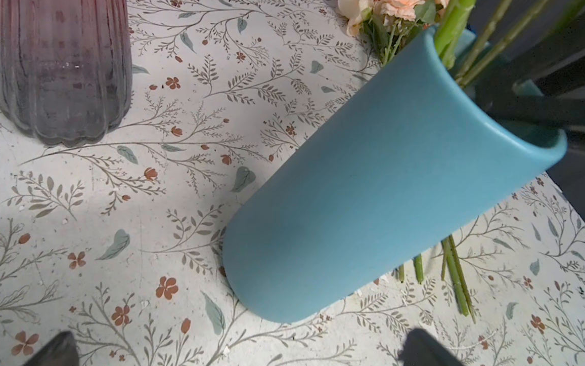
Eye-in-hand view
**Between the blue vase at (386, 192) and pixel (33, 175), what's closest to the camera? Answer in a sentence.**
The nearer one is the blue vase at (386, 192).

**Measure the straight-line distance from pixel (33, 175) to the blue vase at (386, 192). Tell me briefly.**
About 252 mm.

**Pixel (508, 241) is how far from the camera? Answer in a sentence.**
I'd estimate 490 mm.

**Along the viewing direction, how far away is pixel (1, 278)? Answer in a sentence.**
Pixel (1, 278) sits about 201 mm away.

**i need the depth for pixel (16, 160)
Tell me briefly.**
Around 233 mm.

